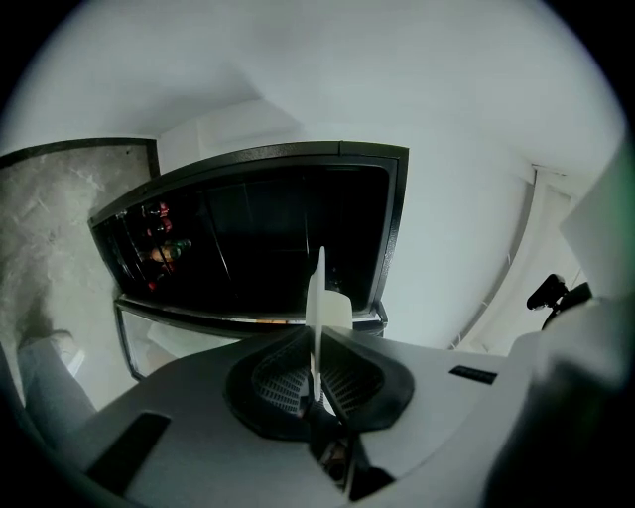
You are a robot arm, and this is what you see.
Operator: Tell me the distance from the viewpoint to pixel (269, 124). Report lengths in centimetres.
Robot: around 49.0 centimeters
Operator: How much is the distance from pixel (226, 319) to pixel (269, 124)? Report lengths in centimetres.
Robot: around 72.6 centimeters
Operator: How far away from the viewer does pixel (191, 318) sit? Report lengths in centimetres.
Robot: around 32.5 centimeters
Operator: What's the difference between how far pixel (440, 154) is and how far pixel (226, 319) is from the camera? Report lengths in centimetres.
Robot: around 21.2 centimeters
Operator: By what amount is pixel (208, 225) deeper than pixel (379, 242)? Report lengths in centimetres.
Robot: around 28.5 centimeters
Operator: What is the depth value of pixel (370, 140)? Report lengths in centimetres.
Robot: around 53.7 centimeters
